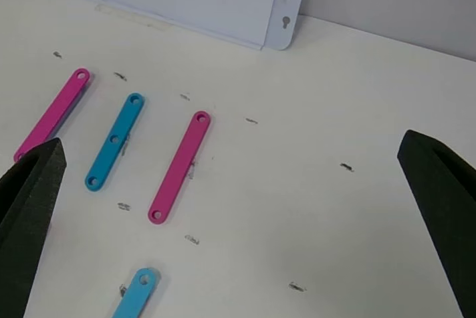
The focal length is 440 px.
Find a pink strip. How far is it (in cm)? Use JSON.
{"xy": [184, 156], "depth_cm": 44.3}
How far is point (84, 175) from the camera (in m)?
0.456
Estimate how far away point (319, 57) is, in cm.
48.0
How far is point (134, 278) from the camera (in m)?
0.394
